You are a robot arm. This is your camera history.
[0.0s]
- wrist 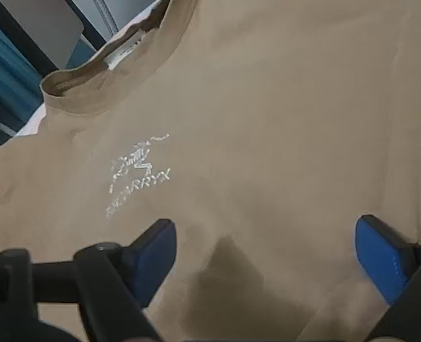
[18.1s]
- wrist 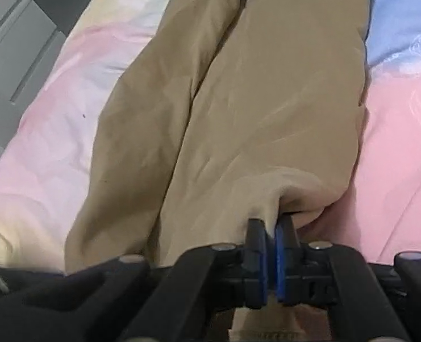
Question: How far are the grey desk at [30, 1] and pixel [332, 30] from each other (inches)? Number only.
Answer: 52.8

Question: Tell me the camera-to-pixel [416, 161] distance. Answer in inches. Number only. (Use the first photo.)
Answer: 5.9

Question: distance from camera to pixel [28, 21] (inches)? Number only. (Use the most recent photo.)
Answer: 51.6

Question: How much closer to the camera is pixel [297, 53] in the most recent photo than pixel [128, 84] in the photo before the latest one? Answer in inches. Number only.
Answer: 2.5

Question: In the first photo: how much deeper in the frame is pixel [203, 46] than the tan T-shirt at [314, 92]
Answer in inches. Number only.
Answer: 4.0

